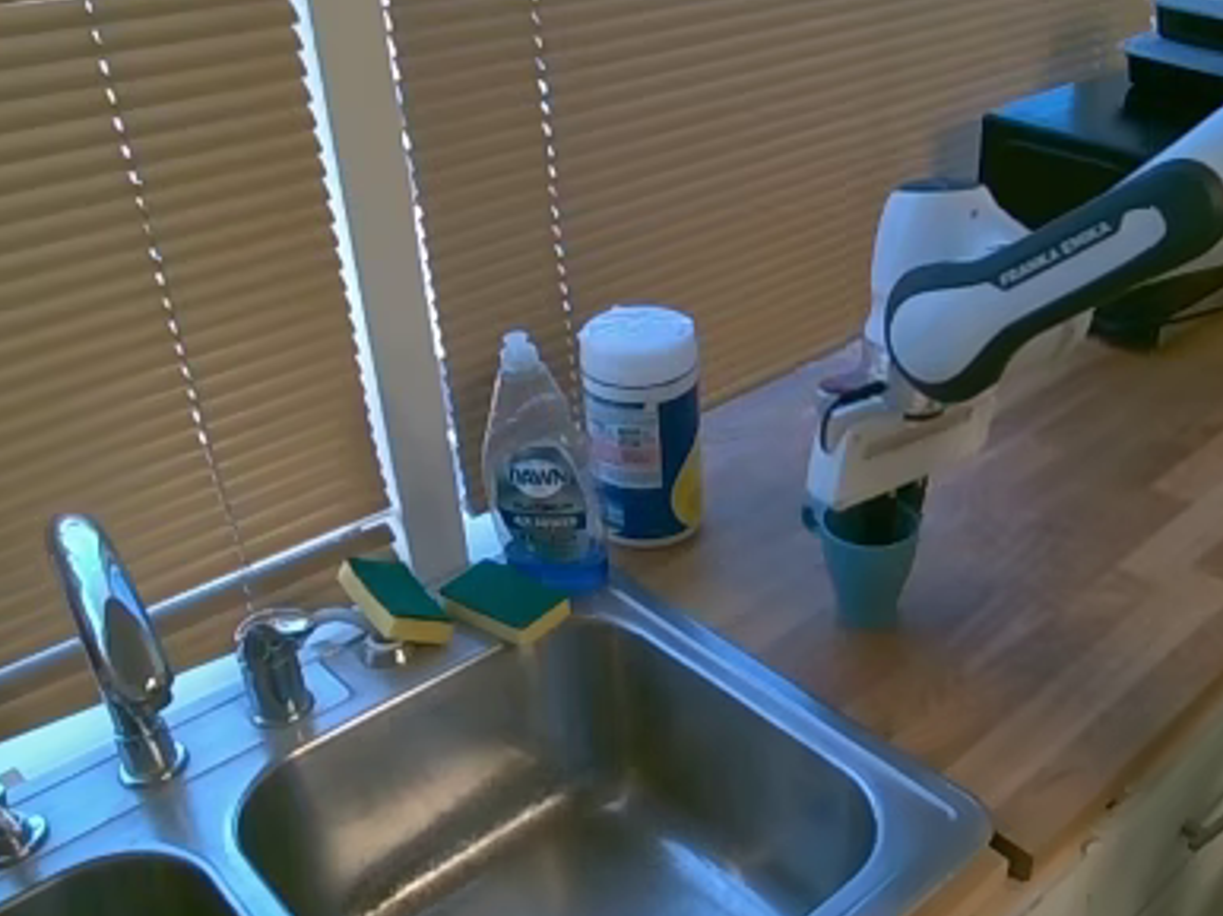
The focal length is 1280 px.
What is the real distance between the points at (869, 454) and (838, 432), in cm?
4.1
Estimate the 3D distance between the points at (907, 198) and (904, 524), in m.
0.298
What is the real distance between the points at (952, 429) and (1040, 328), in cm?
26.6
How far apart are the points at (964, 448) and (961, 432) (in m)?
0.019
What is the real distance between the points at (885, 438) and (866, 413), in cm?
3.3
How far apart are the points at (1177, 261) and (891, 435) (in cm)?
31.6
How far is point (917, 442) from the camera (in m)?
1.067
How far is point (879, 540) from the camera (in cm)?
110.0
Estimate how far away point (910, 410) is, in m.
1.024
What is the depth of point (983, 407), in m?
1.111
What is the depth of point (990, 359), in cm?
86.3
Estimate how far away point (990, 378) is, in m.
0.874
